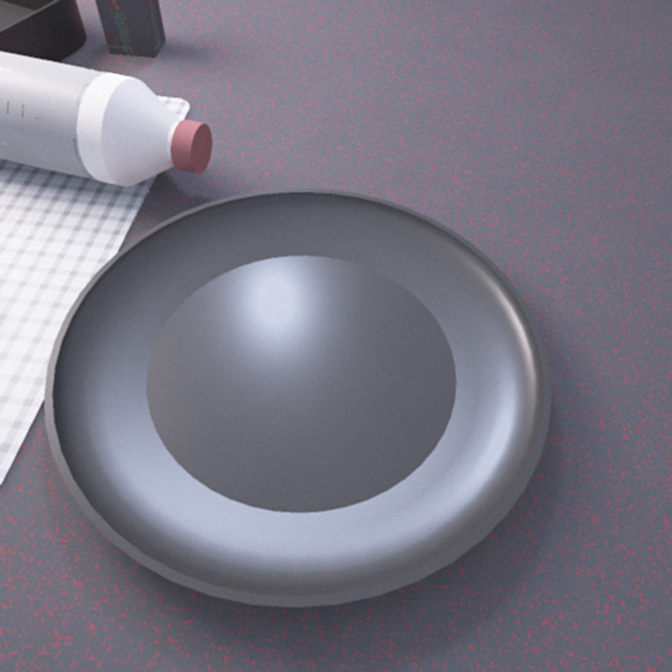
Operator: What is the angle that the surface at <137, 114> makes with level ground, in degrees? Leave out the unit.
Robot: 39
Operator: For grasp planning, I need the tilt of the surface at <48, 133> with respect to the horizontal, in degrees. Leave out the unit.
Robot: 69
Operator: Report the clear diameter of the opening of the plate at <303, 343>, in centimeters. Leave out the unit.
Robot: 23.4
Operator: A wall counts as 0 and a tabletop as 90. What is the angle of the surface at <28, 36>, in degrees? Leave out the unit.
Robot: 0
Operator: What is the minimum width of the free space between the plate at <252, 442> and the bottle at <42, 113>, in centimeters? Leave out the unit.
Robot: 2.4
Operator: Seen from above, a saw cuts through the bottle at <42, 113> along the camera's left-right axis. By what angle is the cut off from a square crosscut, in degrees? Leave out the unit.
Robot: 76
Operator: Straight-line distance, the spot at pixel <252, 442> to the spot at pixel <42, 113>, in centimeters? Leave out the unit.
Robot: 23.2
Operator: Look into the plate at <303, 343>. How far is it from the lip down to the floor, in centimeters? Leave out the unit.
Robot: 1.7
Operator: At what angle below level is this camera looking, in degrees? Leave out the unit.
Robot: 52
